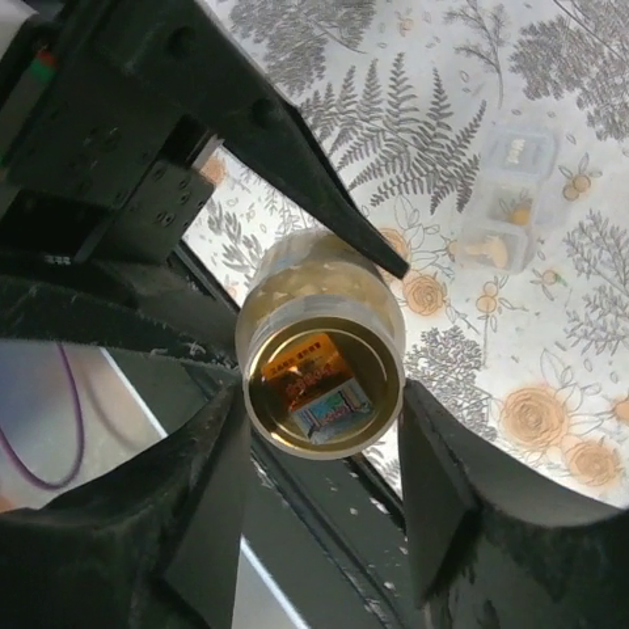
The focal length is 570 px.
Measured left/right from the fingertips, the colourless jar at <320, 321> sits 0.001 metres to the left.
In camera coordinates, the colourless jar at <320, 321> has a depth of 0.132 metres.
